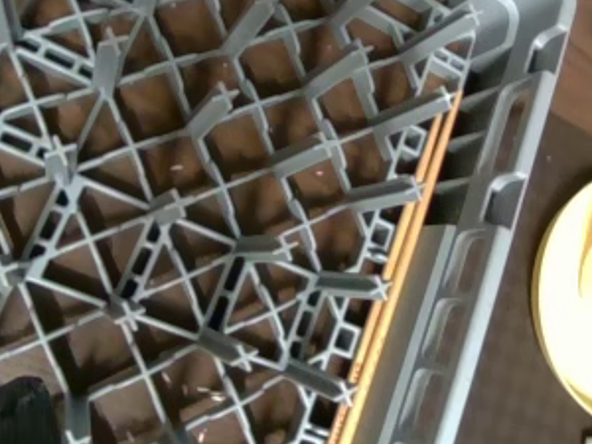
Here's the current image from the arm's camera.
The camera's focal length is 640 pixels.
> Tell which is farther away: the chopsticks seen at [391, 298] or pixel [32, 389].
The chopsticks seen at [391, 298].
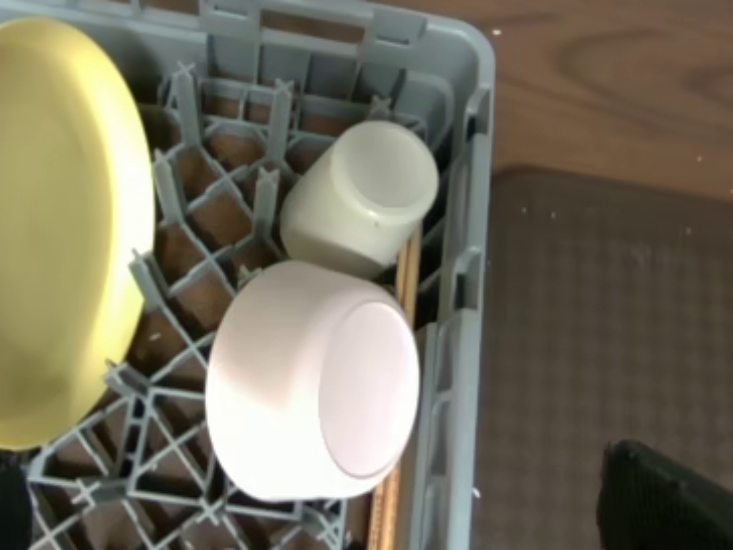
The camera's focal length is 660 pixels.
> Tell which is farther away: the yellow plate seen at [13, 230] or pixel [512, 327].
Pixel [512, 327].
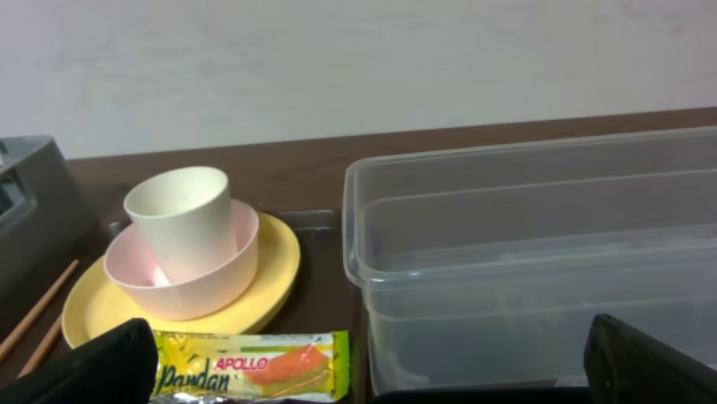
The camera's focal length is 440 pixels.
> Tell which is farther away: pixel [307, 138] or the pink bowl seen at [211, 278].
Pixel [307, 138].
